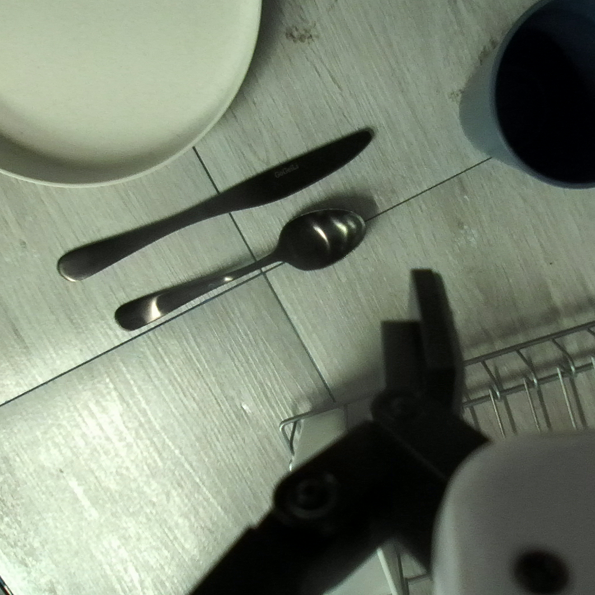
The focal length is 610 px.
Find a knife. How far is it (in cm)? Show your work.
Position in the image: (279, 182)
Endpoints: (60, 273), (366, 145)
Size in pixels = √((366 − 60)² + (273 − 145)²) = 332 px
Physical size ≈ 23.7 cm
Distance from the camera = focal length × physical size / size in pixels = 610 × 23.7 / 332 = 43.5 cm
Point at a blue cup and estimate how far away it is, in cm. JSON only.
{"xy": [570, 100], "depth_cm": 38.7}
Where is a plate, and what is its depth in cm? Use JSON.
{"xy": [73, 83], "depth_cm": 40.7}
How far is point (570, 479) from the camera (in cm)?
7.7
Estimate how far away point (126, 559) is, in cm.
48.4
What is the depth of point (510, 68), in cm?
40.7
